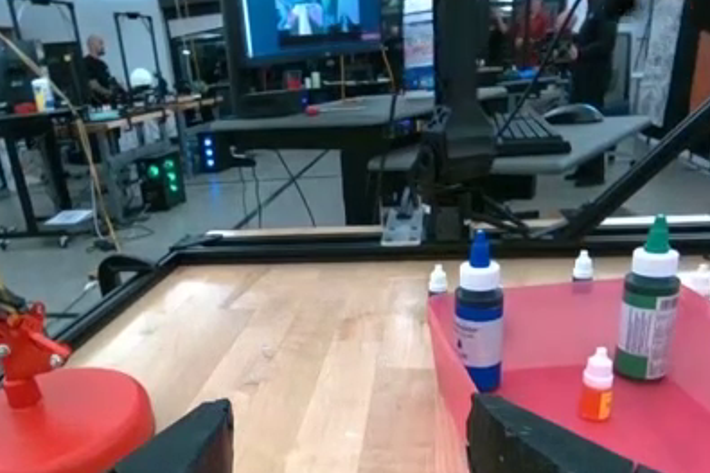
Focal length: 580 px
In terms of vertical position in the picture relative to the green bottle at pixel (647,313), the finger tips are further down.
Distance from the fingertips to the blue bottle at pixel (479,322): 326 millimeters.
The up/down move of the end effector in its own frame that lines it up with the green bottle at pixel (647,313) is 82 millimeters down.
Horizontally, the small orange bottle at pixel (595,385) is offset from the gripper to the right.
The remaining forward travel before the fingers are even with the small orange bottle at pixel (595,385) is 243 millimeters.
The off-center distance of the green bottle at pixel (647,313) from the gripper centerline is 233 millimeters right.
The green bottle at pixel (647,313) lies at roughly 396 millimeters from the camera.
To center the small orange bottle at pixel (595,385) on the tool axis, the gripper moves 187 millimeters right and 120 millimeters down.
